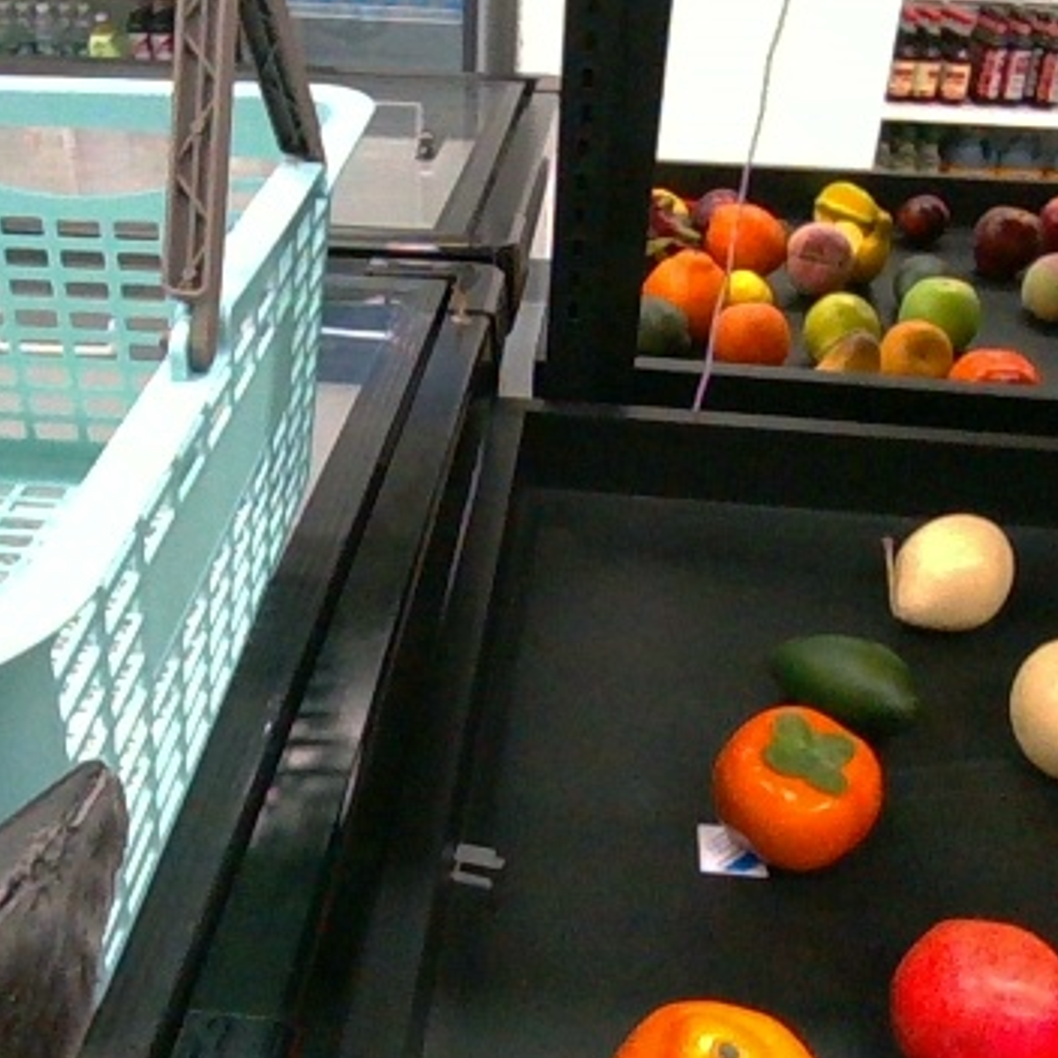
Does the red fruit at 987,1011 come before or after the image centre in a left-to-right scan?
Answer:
After.
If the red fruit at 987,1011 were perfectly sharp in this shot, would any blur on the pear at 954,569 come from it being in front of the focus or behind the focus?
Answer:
Behind the focus.
